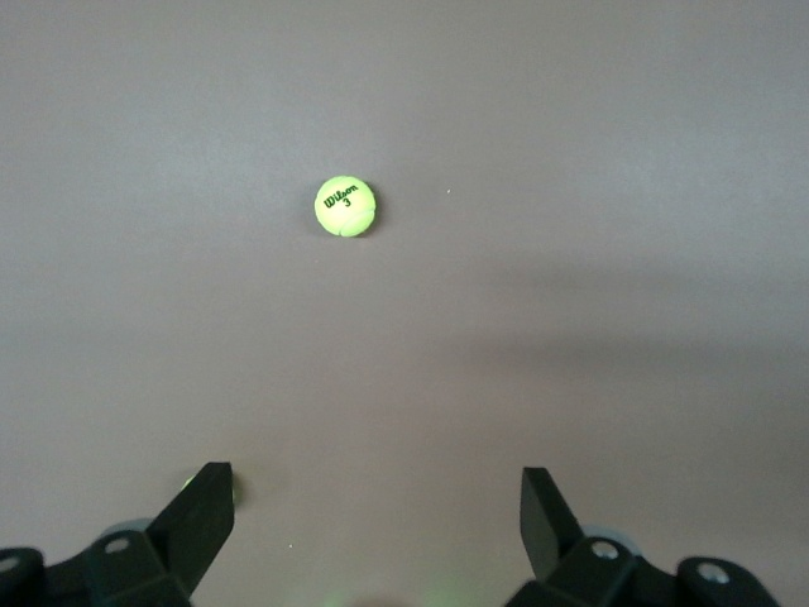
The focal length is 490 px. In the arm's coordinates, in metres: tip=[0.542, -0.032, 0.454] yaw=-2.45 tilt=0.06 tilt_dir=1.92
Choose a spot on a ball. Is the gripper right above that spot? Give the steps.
Ball: pixel (344, 201)
Going straight down, the gripper lands at: (408, 303)
Gap right in the picture ≈ -0.066 m
Gap up in the picture ≈ 0.124 m
Picture right, in the arm's axes = (cos(yaw), sin(yaw)) = (cos(-2.45), sin(-2.45)) = (-0.770, -0.638)
Picture up, in the arm's axes = (-sin(yaw), cos(yaw)) = (0.638, -0.770)
Move = gap right × picture right + gap up × picture up = -0.066 × (-0.770, -0.638) + 0.124 × (0.638, -0.770) = (0.130, -0.053) m
Target = tip + move = (0.542, -0.032) + (0.130, -0.053) = (0.672, -0.085) m
Length of the move = √(0.130² + (-0.053)²) = 0.140 m
Lined up (within 0.02 m)? 0.140 ≥ 0.02, so no
